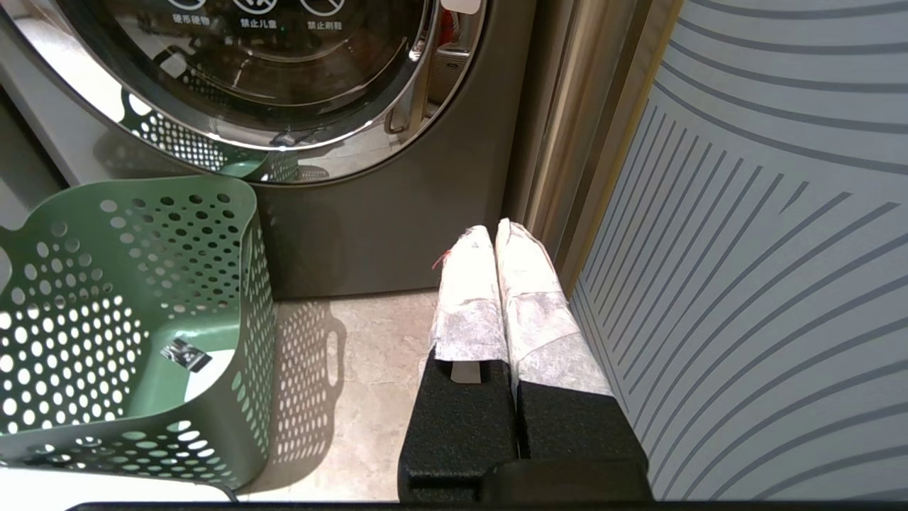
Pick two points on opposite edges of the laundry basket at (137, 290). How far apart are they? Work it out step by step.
Real size ≈ 39.1 cm
Edge pixels: (137, 179), (137, 474)
Apparent size = 474 − 179 = 295 px
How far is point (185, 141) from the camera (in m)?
0.611
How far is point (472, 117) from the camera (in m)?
0.657
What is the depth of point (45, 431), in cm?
40.2
